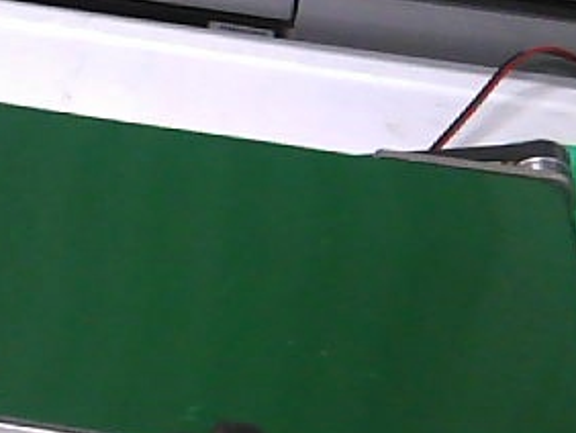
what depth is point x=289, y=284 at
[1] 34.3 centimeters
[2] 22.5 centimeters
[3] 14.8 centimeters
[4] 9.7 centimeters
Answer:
[1] 34.3 centimeters
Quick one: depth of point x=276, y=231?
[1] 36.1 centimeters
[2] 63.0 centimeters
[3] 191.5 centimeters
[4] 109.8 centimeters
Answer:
[1] 36.1 centimeters
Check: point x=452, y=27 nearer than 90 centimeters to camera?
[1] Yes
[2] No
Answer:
[1] Yes
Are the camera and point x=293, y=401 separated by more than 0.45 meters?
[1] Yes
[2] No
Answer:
[2] No
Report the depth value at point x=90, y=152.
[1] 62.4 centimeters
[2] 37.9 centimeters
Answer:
[2] 37.9 centimeters
